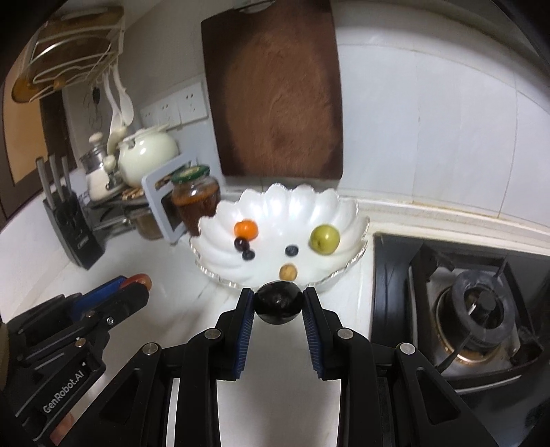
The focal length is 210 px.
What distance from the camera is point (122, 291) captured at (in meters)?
0.11

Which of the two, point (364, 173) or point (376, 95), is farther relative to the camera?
point (364, 173)

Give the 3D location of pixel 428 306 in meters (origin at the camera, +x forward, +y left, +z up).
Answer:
(0.187, -0.171, -0.079)

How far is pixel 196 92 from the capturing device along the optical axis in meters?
0.38

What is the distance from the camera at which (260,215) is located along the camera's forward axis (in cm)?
43.8

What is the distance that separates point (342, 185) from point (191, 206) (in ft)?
1.00

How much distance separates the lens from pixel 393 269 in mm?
303

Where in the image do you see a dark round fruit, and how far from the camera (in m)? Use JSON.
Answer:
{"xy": [278, 305], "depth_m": 0.108}

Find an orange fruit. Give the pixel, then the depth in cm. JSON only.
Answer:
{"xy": [246, 229], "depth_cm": 38.3}

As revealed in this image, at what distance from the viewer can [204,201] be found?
1.257 feet

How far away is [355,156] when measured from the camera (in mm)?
373

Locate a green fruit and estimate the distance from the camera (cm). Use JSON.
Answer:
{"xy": [325, 239], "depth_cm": 32.3}

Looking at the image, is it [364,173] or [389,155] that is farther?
[364,173]

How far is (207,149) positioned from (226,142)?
0.09 meters

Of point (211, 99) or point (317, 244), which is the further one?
point (211, 99)

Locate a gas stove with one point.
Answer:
[481, 309]

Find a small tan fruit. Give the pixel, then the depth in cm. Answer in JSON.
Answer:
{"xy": [287, 272], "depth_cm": 29.7}

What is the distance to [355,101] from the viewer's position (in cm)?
30.8

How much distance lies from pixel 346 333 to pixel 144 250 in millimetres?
507

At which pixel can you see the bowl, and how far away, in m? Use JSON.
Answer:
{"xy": [357, 220], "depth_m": 0.333}

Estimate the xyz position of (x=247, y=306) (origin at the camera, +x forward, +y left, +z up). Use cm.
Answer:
(10.4, 1.6, -3.6)

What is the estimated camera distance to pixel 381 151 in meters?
0.35

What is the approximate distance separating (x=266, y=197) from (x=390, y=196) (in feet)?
0.87
